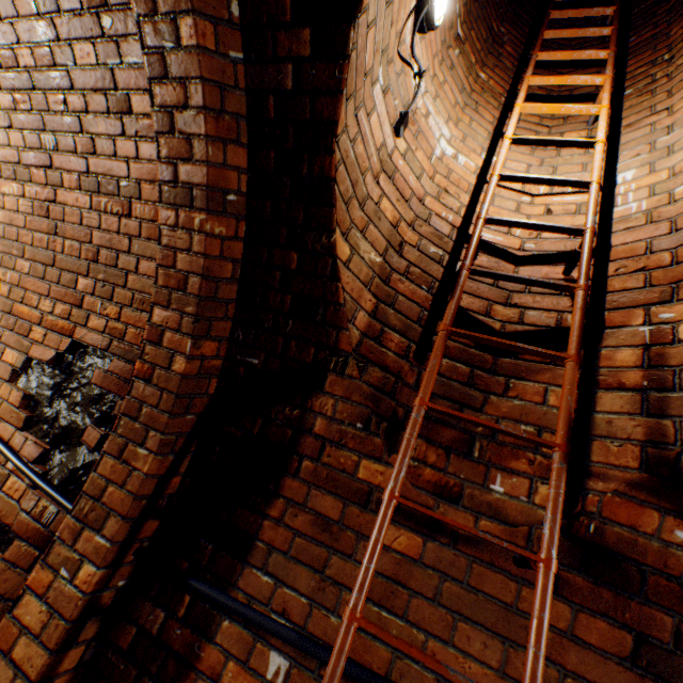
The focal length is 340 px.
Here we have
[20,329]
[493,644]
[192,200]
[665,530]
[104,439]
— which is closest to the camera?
[665,530]

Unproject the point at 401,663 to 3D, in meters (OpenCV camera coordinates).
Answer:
(0.20, 1.07, 1.14)

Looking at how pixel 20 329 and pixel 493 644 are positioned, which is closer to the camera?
pixel 493 644

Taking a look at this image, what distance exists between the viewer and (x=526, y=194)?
1.98 meters

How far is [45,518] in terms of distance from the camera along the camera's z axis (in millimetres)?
1603

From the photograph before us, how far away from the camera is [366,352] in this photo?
1.42 m

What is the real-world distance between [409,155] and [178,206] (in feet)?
3.76

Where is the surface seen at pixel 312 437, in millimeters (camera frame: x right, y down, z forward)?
(-123, 400, 1430)

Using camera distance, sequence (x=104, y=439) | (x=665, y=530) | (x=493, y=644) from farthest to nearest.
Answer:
(x=104, y=439), (x=493, y=644), (x=665, y=530)

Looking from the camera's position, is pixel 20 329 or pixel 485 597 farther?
pixel 20 329

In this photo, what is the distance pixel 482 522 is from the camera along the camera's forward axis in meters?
1.19

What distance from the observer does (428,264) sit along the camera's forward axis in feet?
5.53

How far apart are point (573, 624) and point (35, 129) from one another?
10.8 ft

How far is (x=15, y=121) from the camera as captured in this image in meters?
1.95

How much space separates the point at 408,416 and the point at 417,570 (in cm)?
54

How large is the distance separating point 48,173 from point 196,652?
2.52 meters

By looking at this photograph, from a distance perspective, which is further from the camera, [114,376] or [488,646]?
[114,376]

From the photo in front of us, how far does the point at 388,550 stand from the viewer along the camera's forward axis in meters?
1.26

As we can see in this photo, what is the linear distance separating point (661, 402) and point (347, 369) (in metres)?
1.06

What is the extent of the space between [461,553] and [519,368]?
2.47 ft

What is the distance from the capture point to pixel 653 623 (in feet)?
3.30

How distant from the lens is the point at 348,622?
89 centimetres

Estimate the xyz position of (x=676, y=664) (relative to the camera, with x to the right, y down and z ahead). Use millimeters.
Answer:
(957, 924, 977)
